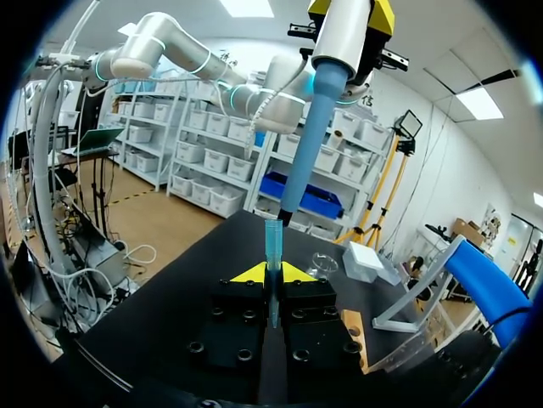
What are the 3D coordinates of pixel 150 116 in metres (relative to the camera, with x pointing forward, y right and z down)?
(2.105, -1.976, -1.313)

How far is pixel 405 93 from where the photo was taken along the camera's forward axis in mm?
1709

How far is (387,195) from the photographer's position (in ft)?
6.865

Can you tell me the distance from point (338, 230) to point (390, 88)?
2.155 metres

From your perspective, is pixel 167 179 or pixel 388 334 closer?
pixel 388 334

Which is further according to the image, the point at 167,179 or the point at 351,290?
the point at 167,179

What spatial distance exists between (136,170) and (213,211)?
5.390ft

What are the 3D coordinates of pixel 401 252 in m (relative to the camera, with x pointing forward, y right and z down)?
(2.237, 2.010, 0.842)

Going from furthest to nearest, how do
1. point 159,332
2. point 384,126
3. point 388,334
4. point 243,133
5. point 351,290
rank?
point 384,126 → point 243,133 → point 351,290 → point 388,334 → point 159,332

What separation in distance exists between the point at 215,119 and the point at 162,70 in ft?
7.136

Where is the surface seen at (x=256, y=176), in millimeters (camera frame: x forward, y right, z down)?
(1854, -194, -245)

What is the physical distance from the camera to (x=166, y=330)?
0.584 feet

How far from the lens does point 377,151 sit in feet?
5.069

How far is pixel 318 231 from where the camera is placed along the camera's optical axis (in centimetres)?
205.6

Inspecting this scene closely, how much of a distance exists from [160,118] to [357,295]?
105.48 inches

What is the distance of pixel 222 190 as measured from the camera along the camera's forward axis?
2.097 meters

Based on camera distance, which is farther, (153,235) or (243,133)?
(243,133)

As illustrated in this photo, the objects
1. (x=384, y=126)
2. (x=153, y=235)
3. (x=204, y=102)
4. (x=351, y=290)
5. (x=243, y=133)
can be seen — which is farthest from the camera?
(x=204, y=102)

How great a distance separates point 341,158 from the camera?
1.676m

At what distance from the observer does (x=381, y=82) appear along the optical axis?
1.759m

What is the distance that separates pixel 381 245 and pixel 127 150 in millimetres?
4427

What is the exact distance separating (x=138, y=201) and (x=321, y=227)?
2.303 m

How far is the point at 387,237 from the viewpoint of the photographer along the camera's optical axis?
7.285 feet
